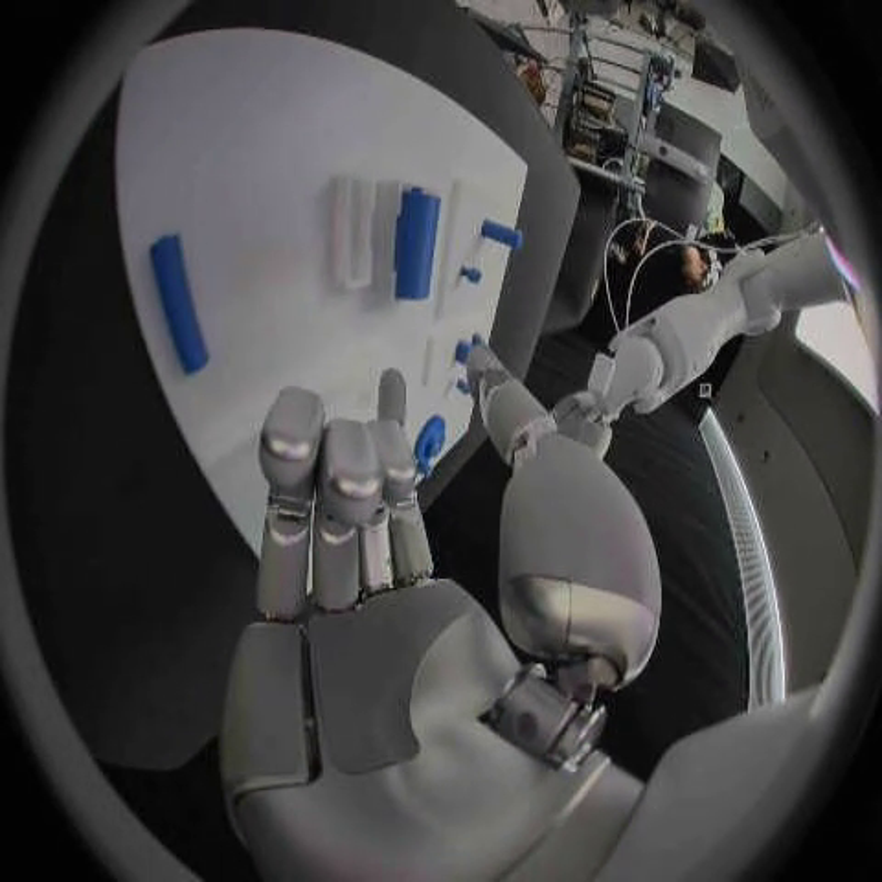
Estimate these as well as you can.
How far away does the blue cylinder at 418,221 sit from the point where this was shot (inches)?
5.5 inches
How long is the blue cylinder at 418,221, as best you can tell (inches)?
2.4 inches
